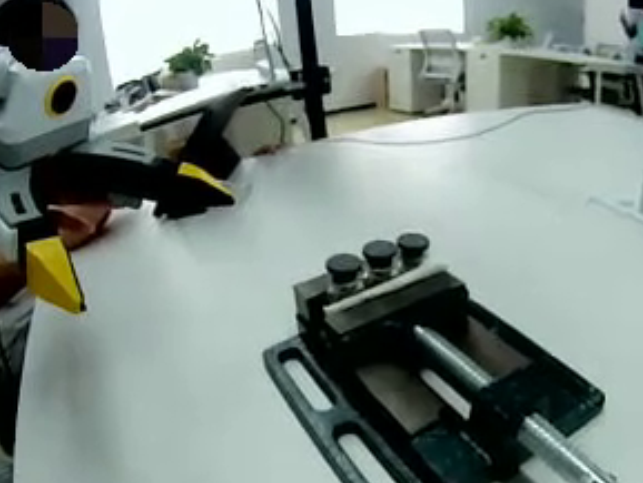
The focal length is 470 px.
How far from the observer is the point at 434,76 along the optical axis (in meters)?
4.168

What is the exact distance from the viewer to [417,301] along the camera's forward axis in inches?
9.41

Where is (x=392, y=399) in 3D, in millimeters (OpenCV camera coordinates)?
(32, 72, 206)

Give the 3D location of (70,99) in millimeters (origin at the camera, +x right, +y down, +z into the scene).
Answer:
(-167, -102, 272)

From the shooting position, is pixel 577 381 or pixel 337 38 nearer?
pixel 577 381

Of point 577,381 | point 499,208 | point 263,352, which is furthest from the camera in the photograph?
point 499,208

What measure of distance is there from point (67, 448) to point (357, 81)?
481.1 cm

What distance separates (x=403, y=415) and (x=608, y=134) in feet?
2.565

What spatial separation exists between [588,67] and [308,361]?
3711 mm

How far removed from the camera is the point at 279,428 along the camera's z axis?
23.3cm

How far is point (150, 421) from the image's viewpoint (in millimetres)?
251

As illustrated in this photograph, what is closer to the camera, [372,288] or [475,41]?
[372,288]

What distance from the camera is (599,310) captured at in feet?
0.921

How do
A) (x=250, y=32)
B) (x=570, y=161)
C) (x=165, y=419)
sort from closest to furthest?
(x=165, y=419)
(x=570, y=161)
(x=250, y=32)

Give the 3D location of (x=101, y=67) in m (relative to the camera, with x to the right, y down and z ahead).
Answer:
(-1.982, -1.633, 3.707)

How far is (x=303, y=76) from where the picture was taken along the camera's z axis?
94.2 cm

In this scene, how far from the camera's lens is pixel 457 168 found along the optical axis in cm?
58.7

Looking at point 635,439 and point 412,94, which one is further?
point 412,94

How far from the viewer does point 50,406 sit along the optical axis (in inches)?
11.00

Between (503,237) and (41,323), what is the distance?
436 mm

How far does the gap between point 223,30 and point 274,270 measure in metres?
4.132

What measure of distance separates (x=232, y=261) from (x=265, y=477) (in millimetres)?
243

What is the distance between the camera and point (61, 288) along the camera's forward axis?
20.3 centimetres
